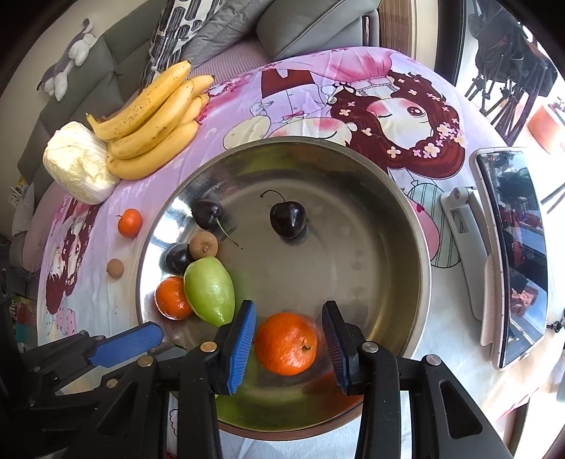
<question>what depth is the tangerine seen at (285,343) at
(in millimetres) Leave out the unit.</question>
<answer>115</answer>
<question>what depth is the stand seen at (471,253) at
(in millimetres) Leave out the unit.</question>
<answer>126</answer>
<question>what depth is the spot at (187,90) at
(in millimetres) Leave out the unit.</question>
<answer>222</answer>
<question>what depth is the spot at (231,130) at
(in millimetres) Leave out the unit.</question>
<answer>237</answer>
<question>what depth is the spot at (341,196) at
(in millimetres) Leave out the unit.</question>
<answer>166</answer>
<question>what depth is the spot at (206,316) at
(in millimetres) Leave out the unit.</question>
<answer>141</answer>
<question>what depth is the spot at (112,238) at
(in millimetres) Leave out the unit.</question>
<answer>241</answer>
